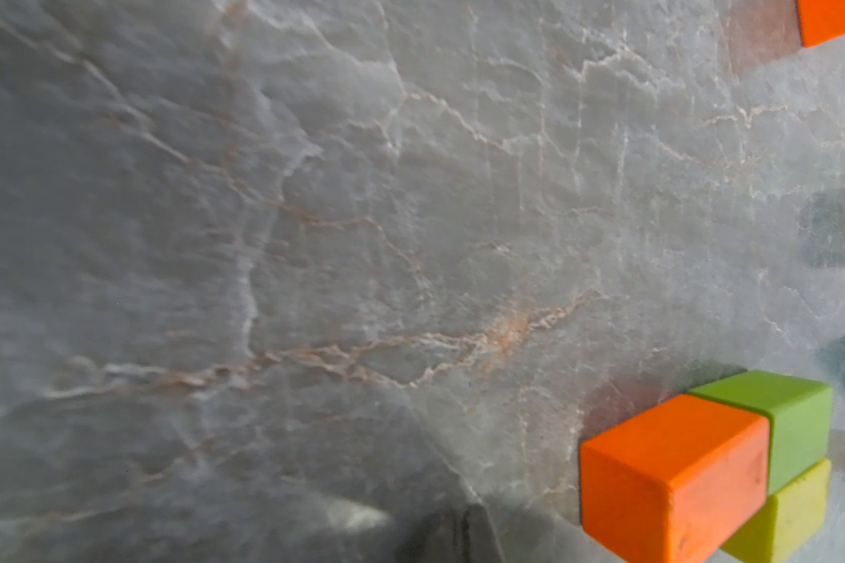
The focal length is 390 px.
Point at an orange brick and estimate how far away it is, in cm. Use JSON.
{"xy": [672, 474], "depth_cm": 10.1}
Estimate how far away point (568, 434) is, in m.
0.119
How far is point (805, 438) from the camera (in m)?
0.143
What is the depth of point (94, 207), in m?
0.059
